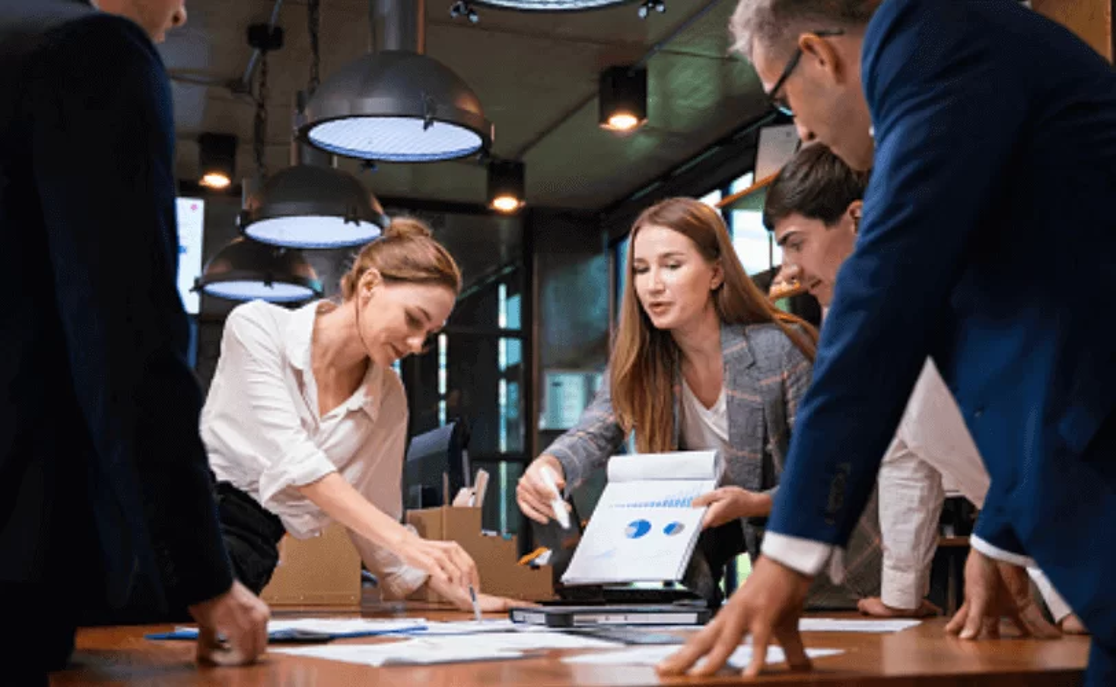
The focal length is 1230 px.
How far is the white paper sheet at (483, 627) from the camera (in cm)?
178.7
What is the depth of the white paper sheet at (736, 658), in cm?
125.4
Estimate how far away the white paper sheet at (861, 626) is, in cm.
173.9
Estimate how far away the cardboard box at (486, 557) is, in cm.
304.1
